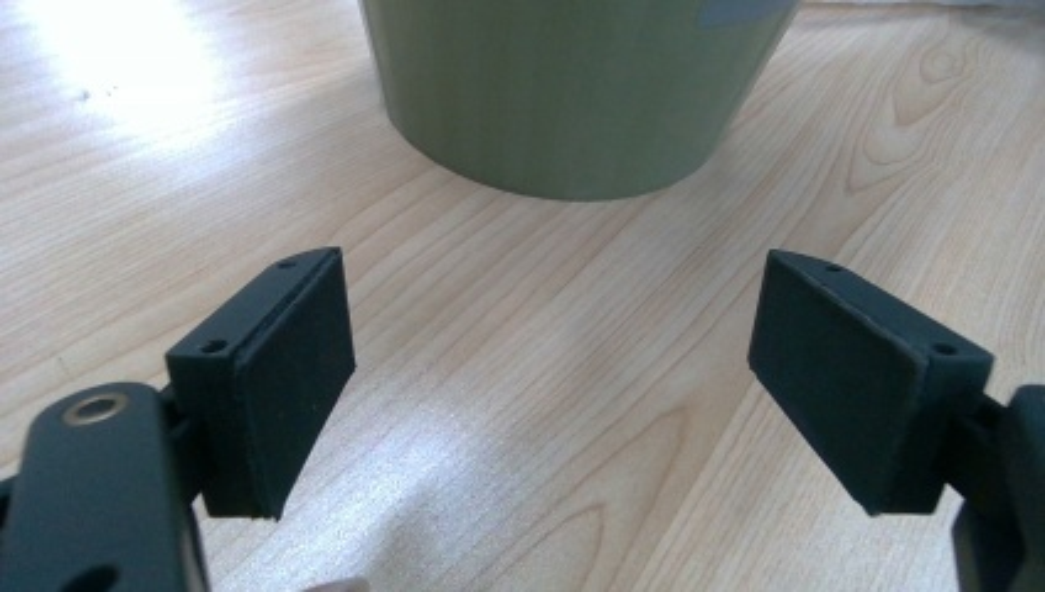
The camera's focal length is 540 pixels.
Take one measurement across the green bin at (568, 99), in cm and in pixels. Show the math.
True span ≈ 14.1 cm
Edges: (385, 99), (743, 99)
Span in pixels = 743 − 385 = 358 px
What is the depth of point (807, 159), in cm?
24.0
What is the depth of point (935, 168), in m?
0.244
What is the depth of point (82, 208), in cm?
18.7
